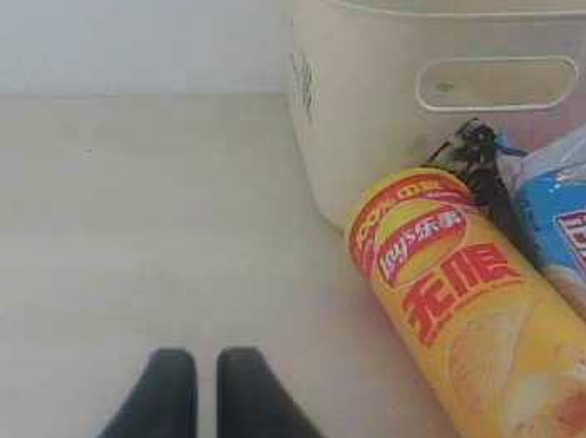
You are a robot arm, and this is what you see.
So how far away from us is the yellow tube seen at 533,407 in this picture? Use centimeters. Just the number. 31.7
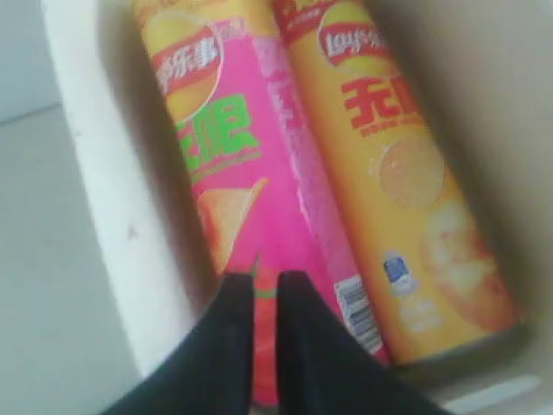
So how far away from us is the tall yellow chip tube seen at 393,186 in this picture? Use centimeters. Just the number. 24.5
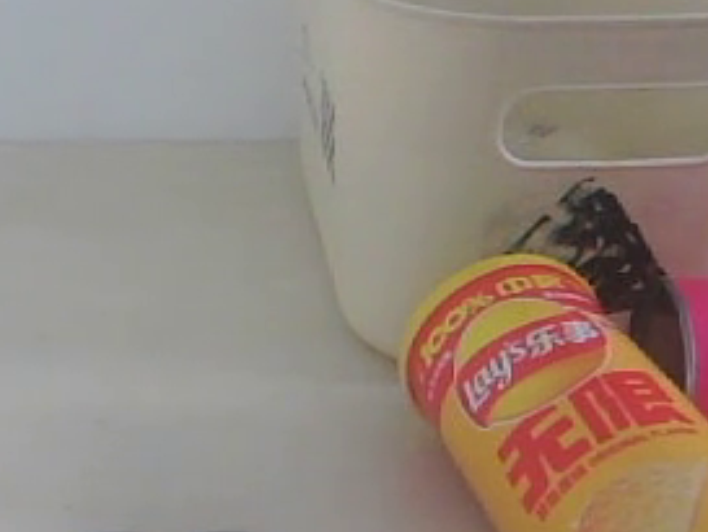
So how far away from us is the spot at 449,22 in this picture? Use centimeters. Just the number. 42.3
